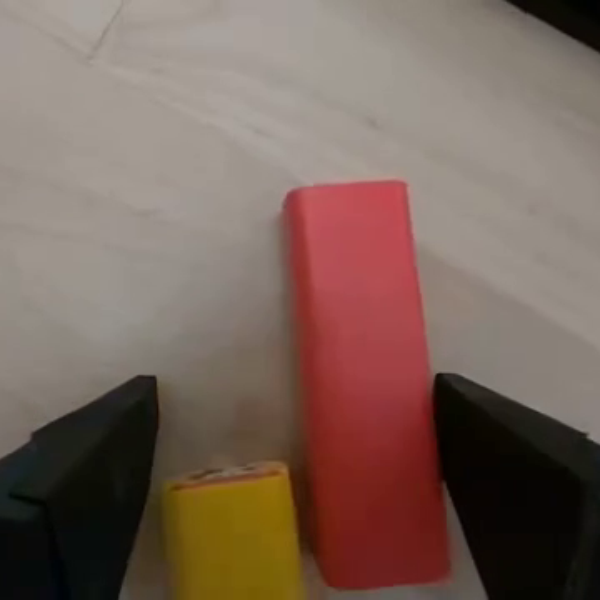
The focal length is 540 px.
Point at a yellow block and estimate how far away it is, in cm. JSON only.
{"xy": [227, 507], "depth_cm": 9.4}
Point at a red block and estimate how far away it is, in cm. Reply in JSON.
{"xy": [379, 532], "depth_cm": 9.6}
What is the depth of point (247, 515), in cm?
9.4
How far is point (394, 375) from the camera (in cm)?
9.8
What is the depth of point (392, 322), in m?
0.10
